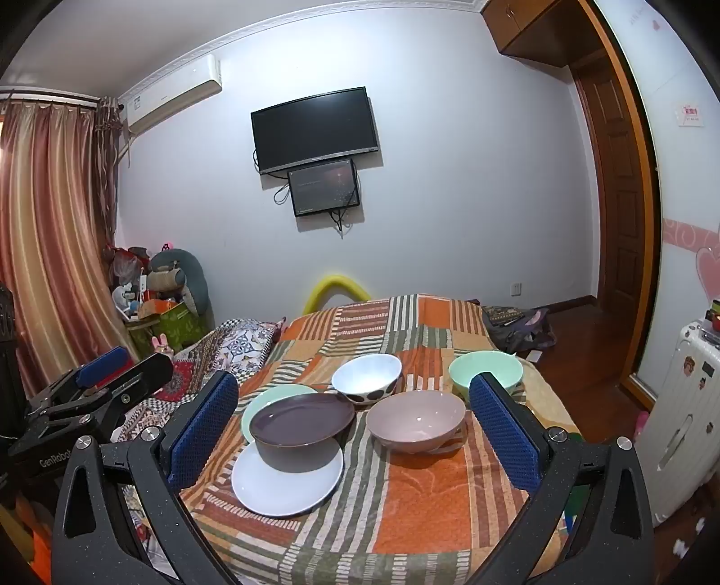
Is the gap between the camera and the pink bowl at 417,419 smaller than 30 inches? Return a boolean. true
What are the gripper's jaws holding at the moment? Nothing; they are open and empty.
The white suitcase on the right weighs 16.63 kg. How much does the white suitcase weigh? The white suitcase weighs 16.63 kg.
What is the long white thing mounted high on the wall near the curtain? It is an air conditioner.
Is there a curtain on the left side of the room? Yes, a striped curtain hangs on the left.
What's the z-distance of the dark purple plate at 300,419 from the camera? 18.6 inches
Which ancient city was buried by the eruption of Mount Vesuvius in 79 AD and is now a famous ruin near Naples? Pompeii was buried by that eruption.
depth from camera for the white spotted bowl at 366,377 23.3 inches
